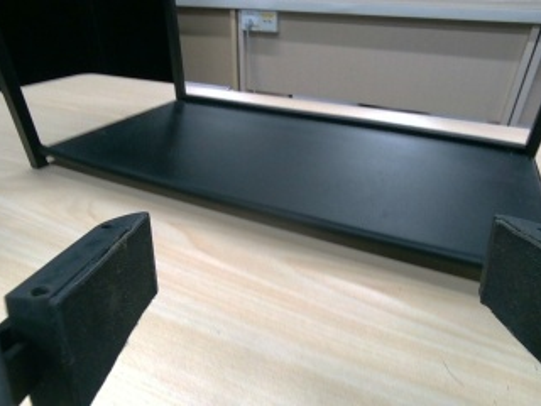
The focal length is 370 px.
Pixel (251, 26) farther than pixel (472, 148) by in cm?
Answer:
approximately 131.9 centimetres
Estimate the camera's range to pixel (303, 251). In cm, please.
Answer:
approximately 23.9 centimetres
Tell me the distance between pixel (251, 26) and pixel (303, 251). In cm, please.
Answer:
approximately 167.2 centimetres
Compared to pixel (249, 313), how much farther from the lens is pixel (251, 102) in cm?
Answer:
approximately 28.0 centimetres
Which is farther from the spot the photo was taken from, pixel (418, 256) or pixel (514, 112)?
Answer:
pixel (514, 112)
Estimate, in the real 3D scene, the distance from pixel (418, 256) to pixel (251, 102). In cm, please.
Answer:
approximately 32.1 centimetres
